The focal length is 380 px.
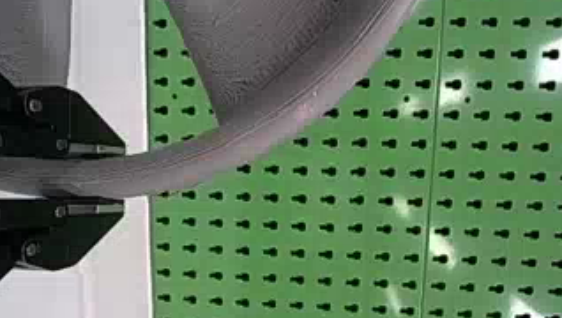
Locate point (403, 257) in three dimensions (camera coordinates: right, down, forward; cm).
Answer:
(21.5, 17.2, 66.0)

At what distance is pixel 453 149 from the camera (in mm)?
643

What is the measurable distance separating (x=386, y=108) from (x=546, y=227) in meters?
0.338

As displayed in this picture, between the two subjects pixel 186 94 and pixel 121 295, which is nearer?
pixel 121 295

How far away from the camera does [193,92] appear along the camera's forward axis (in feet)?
2.201

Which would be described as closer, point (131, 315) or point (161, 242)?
point (131, 315)

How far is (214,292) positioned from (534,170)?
593 millimetres

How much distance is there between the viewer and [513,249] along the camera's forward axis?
64.4 cm

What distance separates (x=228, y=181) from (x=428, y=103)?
0.365 m

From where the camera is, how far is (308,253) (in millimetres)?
674

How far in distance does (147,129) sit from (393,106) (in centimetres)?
43.0

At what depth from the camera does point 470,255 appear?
0.652 metres

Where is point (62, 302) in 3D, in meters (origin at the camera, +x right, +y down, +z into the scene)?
(-0.267, 0.176, 0.452)

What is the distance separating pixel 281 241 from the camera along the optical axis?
676 millimetres

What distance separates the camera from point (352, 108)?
0.653m

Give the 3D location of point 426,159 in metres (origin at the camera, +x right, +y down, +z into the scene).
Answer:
(0.247, 0.002, 0.648)

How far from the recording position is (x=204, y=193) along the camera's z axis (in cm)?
68.2

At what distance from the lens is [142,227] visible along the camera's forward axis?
66.6cm

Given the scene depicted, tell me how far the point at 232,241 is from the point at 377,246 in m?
0.257

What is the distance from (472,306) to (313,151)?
0.390 metres
